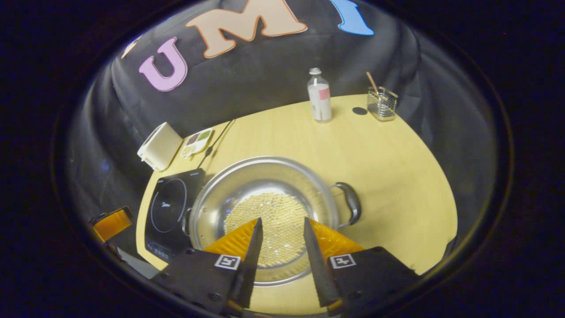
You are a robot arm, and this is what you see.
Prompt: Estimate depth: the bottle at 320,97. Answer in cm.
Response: 34.5 centimetres

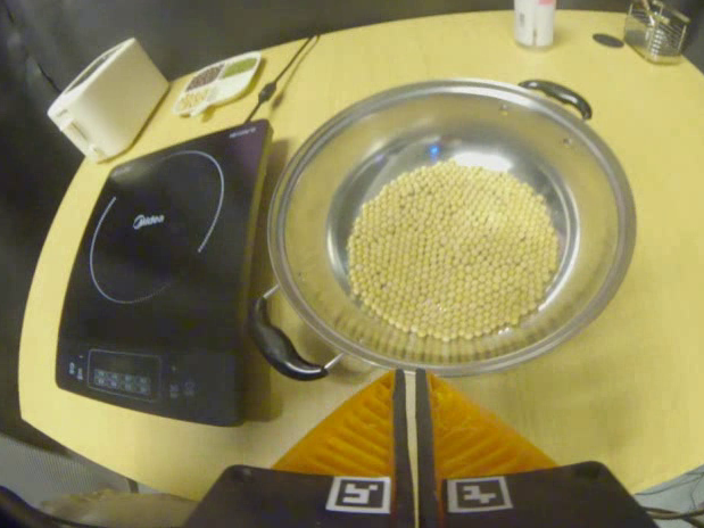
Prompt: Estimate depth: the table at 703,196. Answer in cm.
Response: 23.7 centimetres

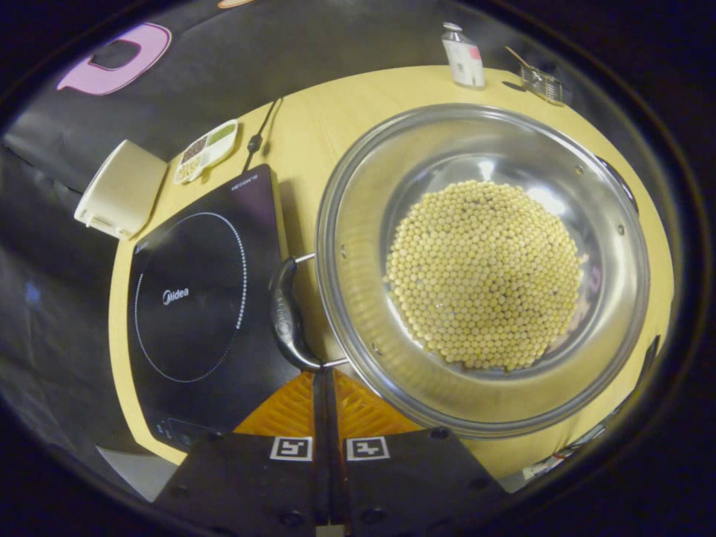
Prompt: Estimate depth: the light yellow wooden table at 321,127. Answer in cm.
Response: 29.9 centimetres

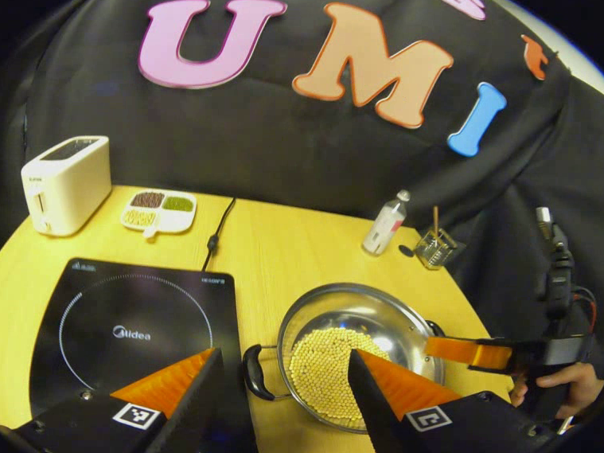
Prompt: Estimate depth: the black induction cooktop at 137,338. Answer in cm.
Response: 21.8 centimetres

